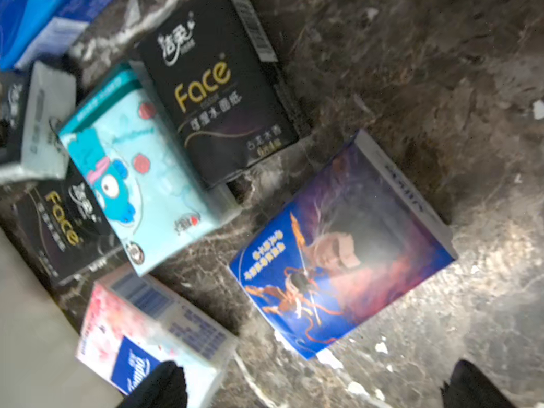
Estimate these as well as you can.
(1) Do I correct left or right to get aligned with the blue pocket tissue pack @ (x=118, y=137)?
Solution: left
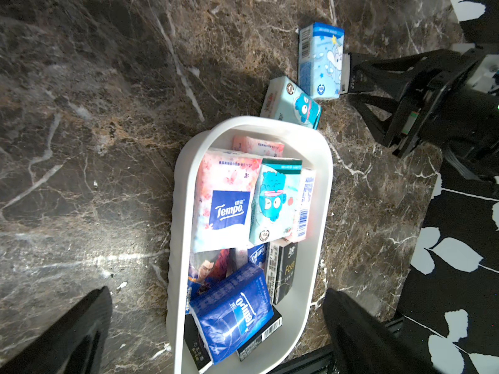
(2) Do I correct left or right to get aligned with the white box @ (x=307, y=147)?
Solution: right
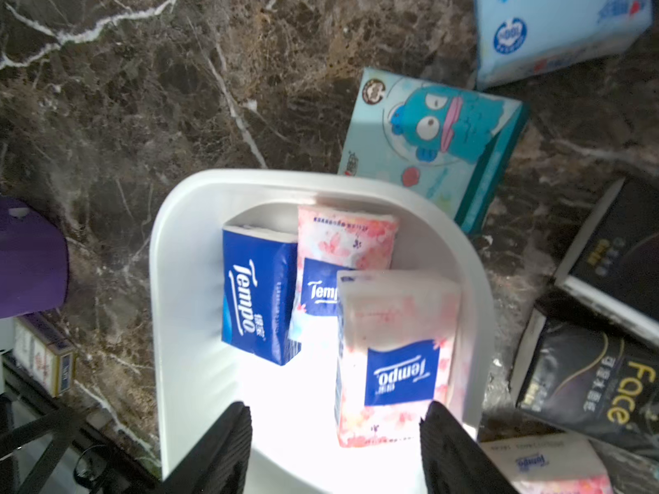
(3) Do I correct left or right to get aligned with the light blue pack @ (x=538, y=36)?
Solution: right
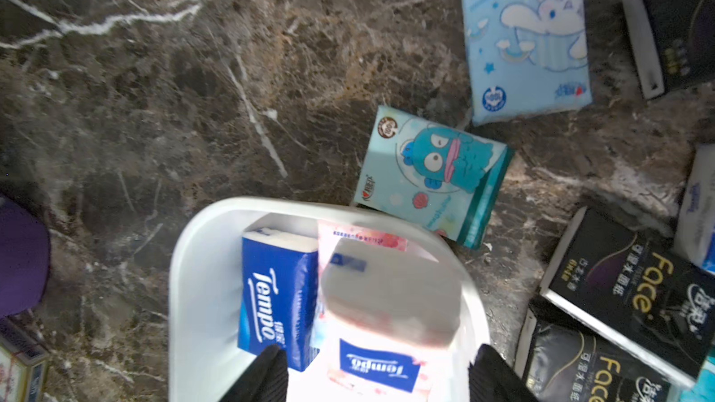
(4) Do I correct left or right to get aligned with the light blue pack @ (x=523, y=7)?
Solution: right
